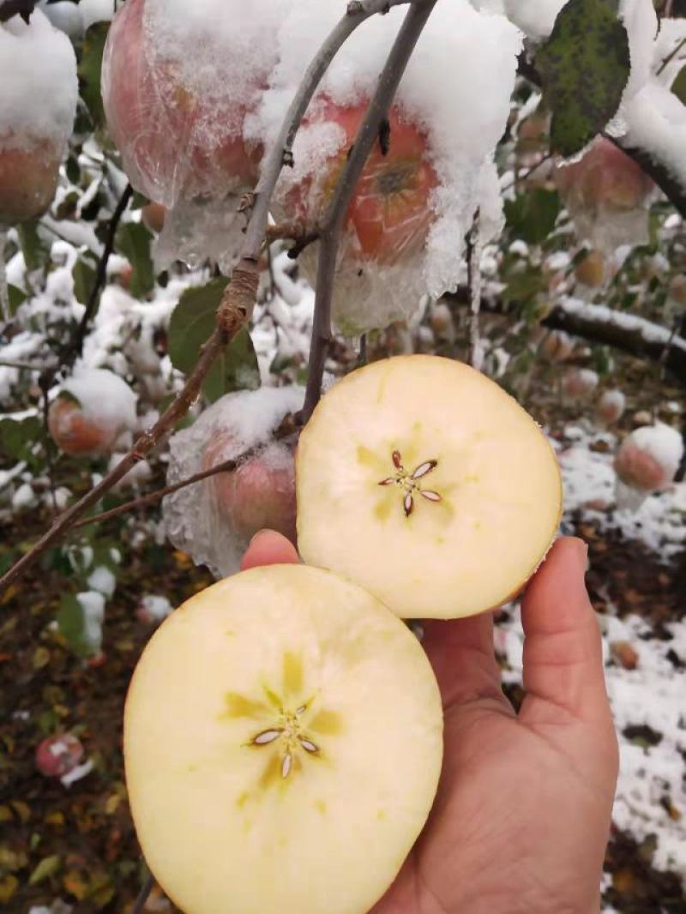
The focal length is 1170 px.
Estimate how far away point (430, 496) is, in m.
0.532
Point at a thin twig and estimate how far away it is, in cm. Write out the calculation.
Position in the image: (190, 480)
Endpoints: (73, 529), (295, 429)
Size in pixels = √((295 - 73)² + (529 - 429)²) = 243 px
Real size ≈ 10.1 cm
Distance = focal length · real size / size in pixels = 1170 · 10.1 / 243 = 48.6 cm
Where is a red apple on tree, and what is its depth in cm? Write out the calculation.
Position in the image: (377, 189)
Endpoints: (327, 99), (406, 252)
Size in pixels = √((406 - 327)² + (252 - 99)²) = 172 px
Real size ≈ 7.5 cm
Distance = focal length · real size / size in pixels = 1170 · 7.5 / 172 = 51.0 cm
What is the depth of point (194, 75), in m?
0.506
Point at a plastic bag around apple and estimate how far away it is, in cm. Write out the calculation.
Position in the image: (237, 490)
Endpoints: (201, 564), (265, 388)
Size in pixels = √((265 - 201)² + (564 - 388)²) = 187 px
Real size ≈ 9.3 cm
Distance = focal length · real size / size in pixels = 1170 · 9.3 / 187 = 58.2 cm
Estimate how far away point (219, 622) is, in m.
0.490
